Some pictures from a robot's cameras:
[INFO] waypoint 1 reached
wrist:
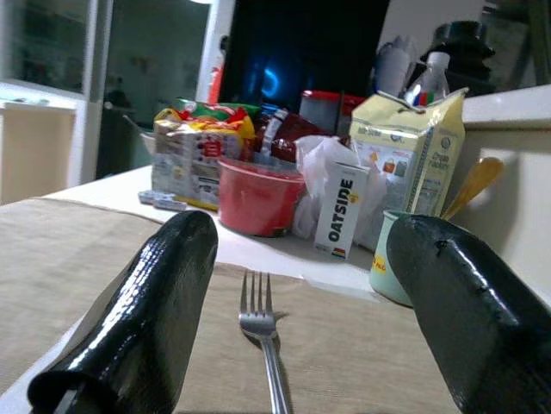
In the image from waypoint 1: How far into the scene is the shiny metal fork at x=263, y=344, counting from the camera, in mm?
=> 234mm
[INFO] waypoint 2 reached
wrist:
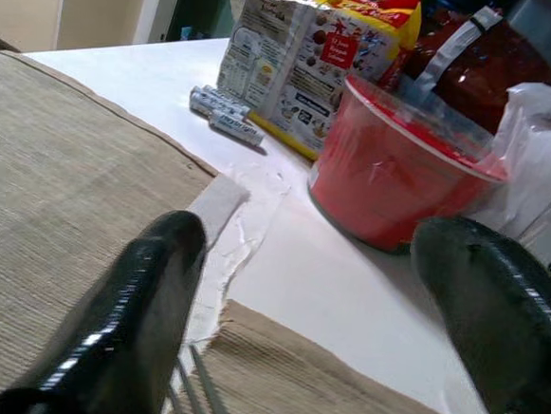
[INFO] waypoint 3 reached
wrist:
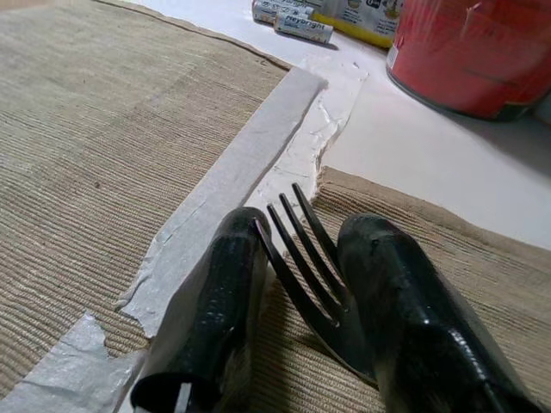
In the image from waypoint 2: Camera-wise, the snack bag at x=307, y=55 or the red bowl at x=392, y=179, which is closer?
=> The red bowl
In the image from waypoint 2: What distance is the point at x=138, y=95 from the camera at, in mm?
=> 298mm
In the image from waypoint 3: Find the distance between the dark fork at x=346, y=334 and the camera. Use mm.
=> 99mm
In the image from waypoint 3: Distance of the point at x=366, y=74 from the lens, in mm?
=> 254mm
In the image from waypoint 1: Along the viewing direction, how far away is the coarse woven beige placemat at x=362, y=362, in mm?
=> 239mm
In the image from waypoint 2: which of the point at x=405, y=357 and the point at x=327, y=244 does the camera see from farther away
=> The point at x=327, y=244
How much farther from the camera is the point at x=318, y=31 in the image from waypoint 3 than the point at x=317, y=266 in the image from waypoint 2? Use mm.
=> 44mm
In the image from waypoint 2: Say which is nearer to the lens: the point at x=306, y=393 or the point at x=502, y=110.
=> The point at x=306, y=393
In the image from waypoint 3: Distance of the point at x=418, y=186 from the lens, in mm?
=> 160mm
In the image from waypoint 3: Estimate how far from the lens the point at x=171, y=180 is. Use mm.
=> 129mm
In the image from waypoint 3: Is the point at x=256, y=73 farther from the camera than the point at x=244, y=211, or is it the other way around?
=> The point at x=256, y=73
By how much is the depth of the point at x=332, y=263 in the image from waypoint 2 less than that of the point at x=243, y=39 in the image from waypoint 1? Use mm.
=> 551mm
